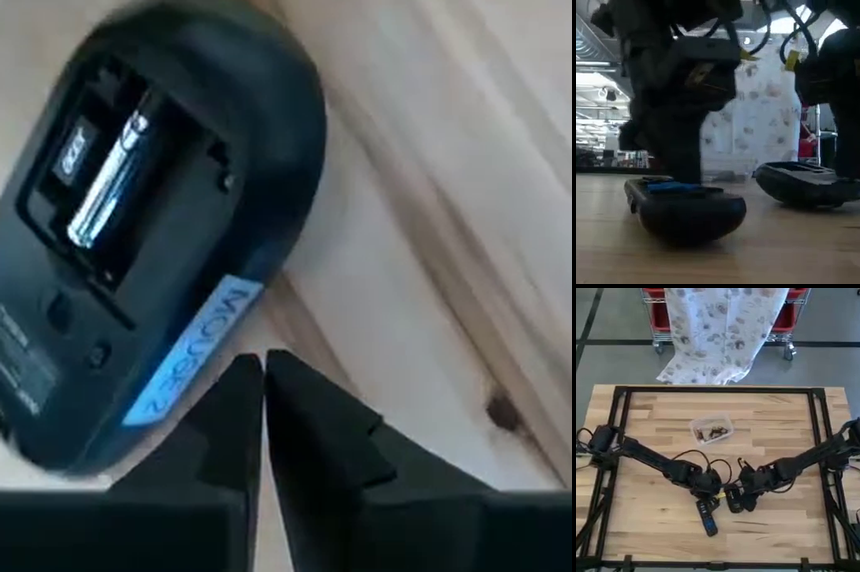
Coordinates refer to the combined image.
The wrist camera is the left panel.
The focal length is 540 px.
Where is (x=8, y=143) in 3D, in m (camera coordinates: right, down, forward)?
(-0.076, -0.039, 0.138)

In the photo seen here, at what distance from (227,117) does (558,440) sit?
0.300 ft

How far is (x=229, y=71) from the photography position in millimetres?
95

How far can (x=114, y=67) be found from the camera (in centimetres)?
9.9

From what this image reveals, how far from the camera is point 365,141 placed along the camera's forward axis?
12.0 centimetres

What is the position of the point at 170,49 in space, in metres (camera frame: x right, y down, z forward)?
(-0.021, -0.043, 0.095)

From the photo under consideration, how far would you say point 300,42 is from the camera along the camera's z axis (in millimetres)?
122

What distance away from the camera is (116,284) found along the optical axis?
4.07 inches

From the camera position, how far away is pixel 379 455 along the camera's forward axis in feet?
0.212

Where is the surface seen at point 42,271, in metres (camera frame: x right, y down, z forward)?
(-0.051, -0.003, 0.107)

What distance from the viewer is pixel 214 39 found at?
9.6 centimetres

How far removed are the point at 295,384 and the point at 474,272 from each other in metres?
0.053

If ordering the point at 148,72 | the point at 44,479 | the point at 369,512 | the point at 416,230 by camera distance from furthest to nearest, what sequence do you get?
the point at 44,479
the point at 416,230
the point at 148,72
the point at 369,512

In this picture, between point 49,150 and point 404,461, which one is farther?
point 49,150

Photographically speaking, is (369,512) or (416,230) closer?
(369,512)

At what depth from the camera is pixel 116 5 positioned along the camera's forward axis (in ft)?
0.425

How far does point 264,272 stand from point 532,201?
0.056m

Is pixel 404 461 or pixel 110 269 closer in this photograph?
pixel 404 461

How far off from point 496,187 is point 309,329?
0.160 feet

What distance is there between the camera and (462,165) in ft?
0.384

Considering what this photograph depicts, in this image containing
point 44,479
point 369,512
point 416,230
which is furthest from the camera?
point 44,479

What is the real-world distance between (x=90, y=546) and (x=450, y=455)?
0.102m

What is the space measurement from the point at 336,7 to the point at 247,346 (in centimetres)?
7.9
